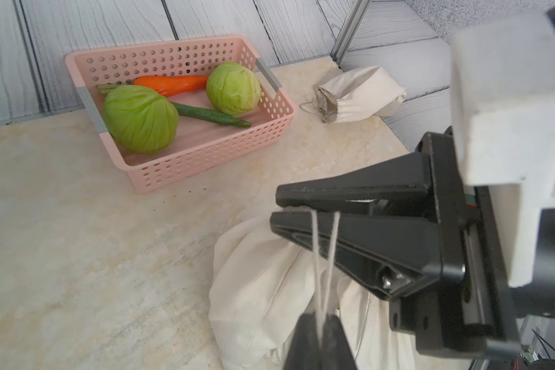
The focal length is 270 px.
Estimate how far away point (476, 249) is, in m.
0.107
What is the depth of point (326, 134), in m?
0.618
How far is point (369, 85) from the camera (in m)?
0.613
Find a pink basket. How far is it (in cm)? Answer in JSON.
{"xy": [187, 161], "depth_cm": 40.2}
